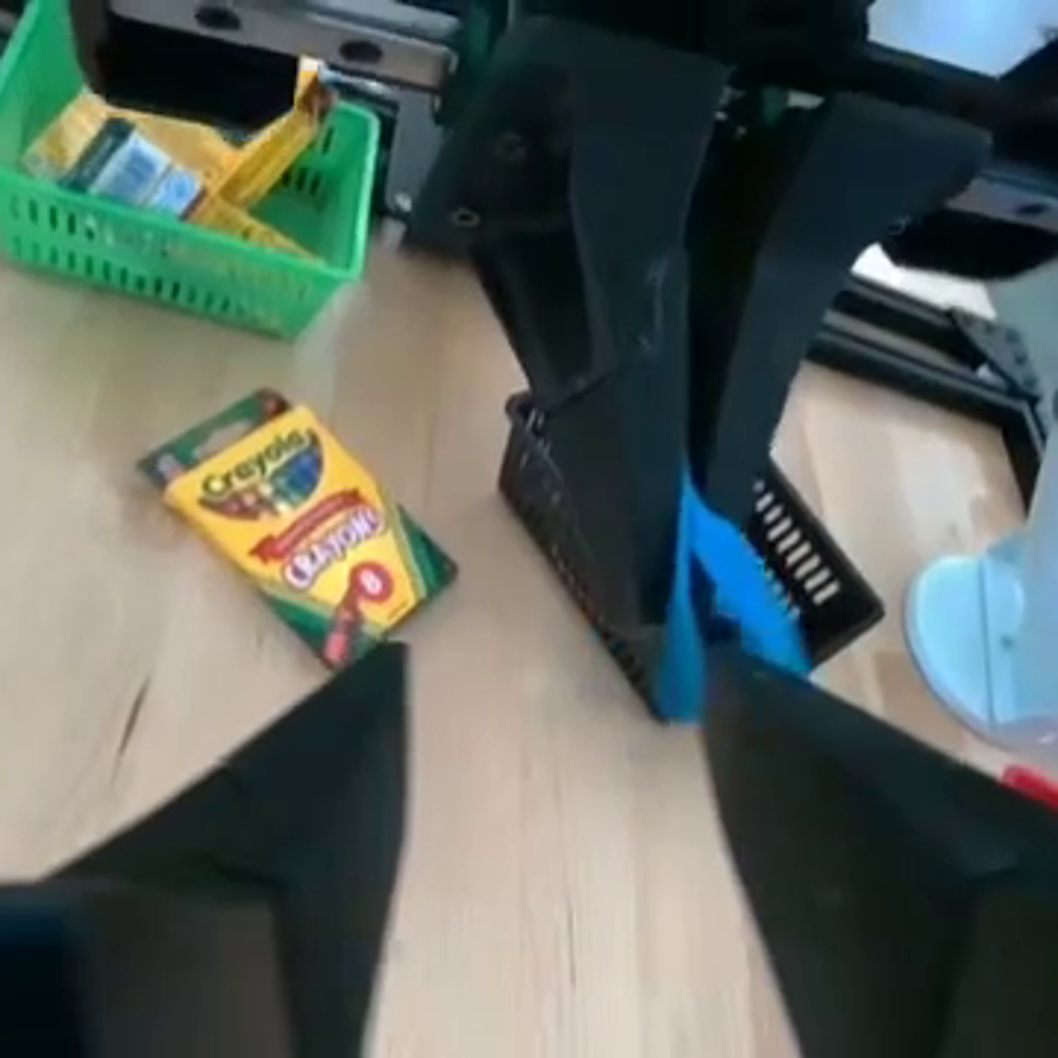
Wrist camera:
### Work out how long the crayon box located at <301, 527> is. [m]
I'd say 0.116 m.

